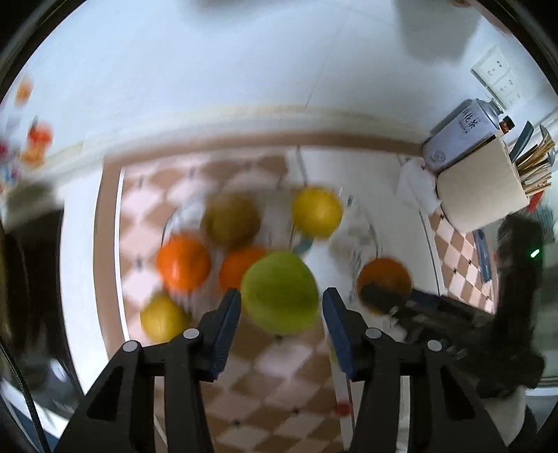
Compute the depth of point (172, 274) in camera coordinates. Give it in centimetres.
19.0

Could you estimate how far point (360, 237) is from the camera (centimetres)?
29.0

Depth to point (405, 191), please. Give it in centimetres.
34.4

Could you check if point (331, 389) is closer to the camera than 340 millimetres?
yes

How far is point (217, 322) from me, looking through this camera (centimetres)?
8.2

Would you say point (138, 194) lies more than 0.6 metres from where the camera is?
no

